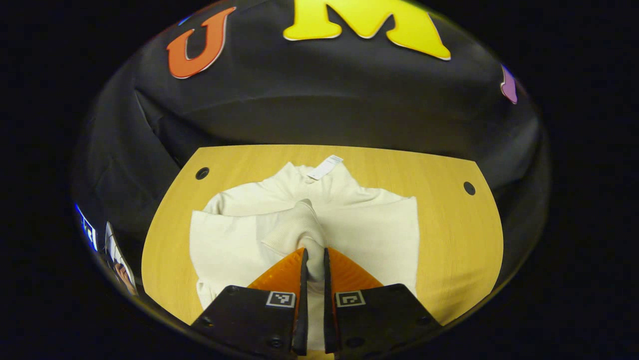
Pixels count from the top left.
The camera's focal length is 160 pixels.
the light wooden tabletop located at (449, 225) distance from the cream long-sleeved knit garment located at (369, 235) (mm): 226
Euclidean distance the point at (443, 122) to the point at (366, 254) (mm): 408
depth reading for the point at (369, 75) (mm): 240
the point at (369, 75) distance from the point at (294, 269) (mm): 369
